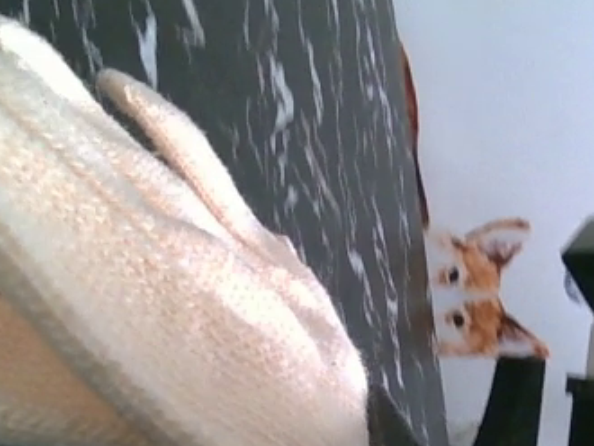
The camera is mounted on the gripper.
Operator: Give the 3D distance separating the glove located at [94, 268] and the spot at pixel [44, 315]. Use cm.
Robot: ~0.9 cm
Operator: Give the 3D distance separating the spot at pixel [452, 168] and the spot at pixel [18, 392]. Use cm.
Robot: ~66.9 cm
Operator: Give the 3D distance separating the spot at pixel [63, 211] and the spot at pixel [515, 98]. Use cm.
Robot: ~65.9 cm
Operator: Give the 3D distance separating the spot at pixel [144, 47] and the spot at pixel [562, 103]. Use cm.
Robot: ~47.9 cm
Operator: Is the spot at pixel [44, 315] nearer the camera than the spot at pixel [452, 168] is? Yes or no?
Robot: Yes
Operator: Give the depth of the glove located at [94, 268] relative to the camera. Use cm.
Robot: ~9.4 cm
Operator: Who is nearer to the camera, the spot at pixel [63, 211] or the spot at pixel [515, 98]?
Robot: The spot at pixel [63, 211]
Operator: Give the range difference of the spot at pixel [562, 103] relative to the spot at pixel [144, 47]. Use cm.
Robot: ~35.4 cm
